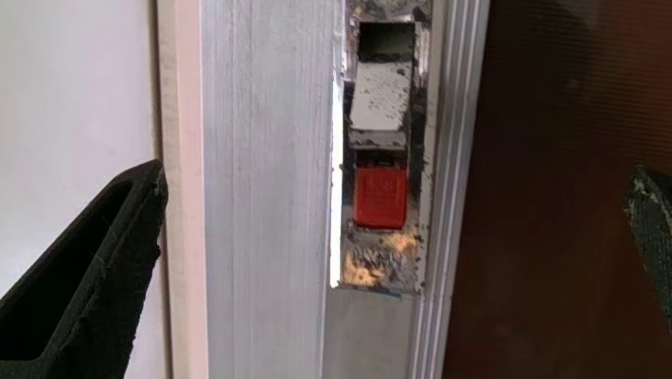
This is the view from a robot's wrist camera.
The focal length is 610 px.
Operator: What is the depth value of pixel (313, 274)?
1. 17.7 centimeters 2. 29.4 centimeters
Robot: 1
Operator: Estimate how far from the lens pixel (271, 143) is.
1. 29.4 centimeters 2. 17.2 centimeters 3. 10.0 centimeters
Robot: 2
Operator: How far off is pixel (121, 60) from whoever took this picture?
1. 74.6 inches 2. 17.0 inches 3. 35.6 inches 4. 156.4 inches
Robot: 2
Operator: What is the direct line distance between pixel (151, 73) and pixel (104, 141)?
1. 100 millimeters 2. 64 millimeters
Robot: 2
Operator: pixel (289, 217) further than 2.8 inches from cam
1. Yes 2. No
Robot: 1
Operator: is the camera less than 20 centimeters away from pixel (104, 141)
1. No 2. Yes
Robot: 1
